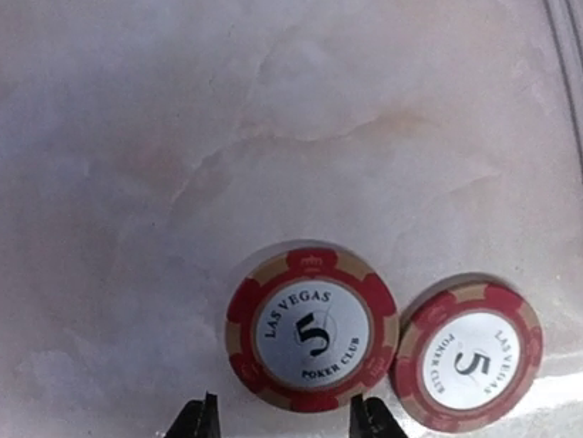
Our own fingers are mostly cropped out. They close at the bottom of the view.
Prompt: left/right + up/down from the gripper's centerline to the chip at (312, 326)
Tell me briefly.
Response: About 0.7cm to the right and 0.6cm up.

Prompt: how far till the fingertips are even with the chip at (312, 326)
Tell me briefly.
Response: Around 2.2cm to go.

